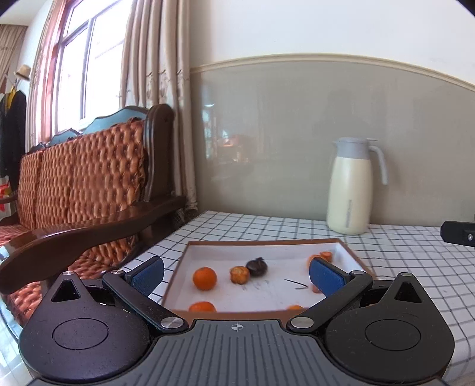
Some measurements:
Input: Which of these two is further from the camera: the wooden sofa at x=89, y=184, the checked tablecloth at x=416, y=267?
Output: the wooden sofa
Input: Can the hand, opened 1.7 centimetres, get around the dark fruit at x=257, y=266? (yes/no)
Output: no
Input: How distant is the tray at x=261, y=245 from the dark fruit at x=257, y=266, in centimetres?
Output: about 6.6 centimetres
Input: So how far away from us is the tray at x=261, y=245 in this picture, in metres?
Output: about 0.455 metres
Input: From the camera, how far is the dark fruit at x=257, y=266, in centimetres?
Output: about 39.7 centimetres
